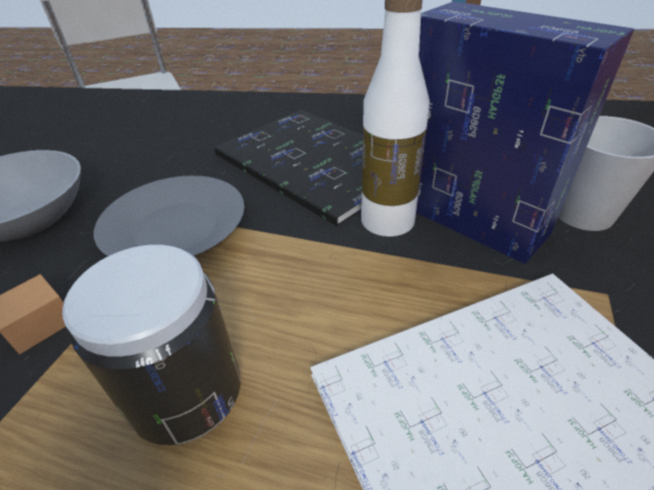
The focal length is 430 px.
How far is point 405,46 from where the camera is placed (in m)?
0.350

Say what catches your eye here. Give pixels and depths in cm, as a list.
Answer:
- plate [171,215]: 50.0 cm
- block [27,313]: 35.5 cm
- box [509,118]: 36.0 cm
- book [304,163]: 56.4 cm

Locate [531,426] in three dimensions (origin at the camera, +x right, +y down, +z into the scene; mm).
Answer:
(140, 124, 289)

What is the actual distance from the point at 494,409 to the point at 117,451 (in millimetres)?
267

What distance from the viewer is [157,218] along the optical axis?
0.497 metres

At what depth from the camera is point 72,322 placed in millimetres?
233

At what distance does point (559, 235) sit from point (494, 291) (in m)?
0.120

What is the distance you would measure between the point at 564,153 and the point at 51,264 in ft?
1.641

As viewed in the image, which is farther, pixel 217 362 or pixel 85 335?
pixel 217 362

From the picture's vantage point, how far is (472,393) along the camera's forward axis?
1.013ft

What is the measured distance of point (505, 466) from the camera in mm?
270

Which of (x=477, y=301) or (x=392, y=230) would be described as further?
(x=392, y=230)

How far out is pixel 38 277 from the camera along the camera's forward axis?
1.273 feet

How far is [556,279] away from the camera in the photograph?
1.279 ft

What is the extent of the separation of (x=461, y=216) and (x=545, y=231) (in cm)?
8.1

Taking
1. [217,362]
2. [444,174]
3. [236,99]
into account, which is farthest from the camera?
[236,99]

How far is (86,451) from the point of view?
29.9 centimetres

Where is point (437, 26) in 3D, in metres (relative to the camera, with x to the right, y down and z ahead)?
(0.094, -0.186, 0.365)
